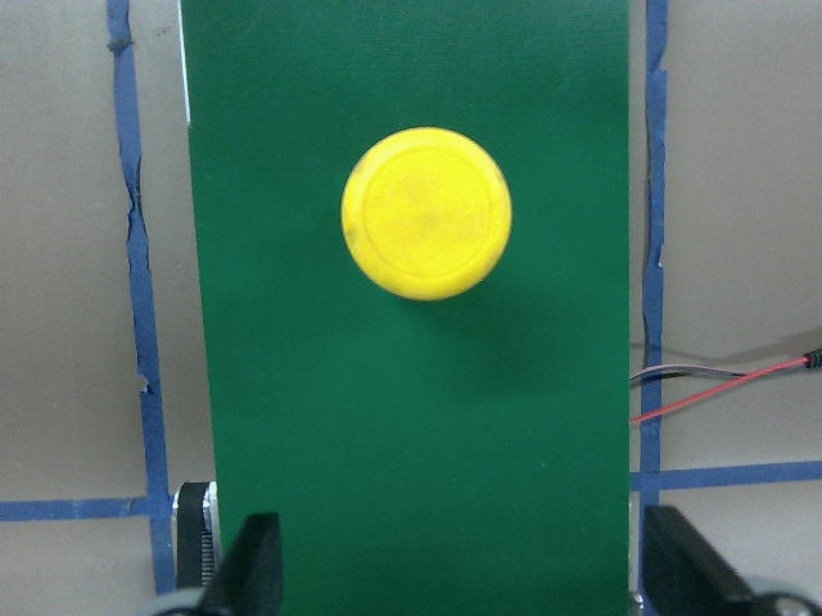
To aim directly at the yellow button, the end effector must shift, in its own camera frame, up.
Centering the tool tip on the yellow button calls for a sideways translation of 0.008 meters to the left.
The approach depth from the fingertips to the yellow button is about 0.009 meters.
